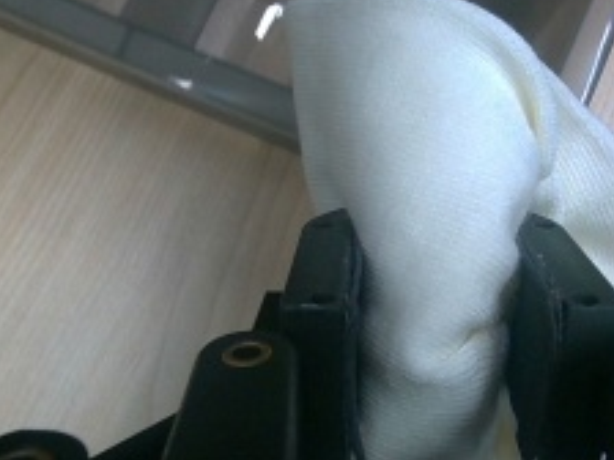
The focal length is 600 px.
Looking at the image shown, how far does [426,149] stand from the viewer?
8.9cm

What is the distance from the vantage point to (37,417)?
21.5cm

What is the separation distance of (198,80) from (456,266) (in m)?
0.084

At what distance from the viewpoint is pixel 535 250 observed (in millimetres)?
85

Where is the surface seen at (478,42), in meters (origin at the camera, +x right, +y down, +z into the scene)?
(0.028, -0.030, 0.094)

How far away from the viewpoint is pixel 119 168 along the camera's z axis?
22.6cm

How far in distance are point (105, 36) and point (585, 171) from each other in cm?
11.1

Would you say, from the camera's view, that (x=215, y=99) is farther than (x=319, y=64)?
Yes

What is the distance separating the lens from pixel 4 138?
232 millimetres

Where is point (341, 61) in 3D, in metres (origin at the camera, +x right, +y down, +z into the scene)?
(0.006, -0.027, 0.097)

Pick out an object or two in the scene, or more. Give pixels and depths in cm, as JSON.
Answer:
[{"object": "white cloth", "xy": [464, 225], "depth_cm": 8.6}]

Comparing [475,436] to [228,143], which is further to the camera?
[228,143]

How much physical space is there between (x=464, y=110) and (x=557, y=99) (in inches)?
0.80

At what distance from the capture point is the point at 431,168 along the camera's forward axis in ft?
0.291

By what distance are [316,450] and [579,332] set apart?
0.124 feet

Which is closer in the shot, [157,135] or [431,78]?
[431,78]

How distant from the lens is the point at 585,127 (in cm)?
9.7

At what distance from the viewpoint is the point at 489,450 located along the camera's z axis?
90mm
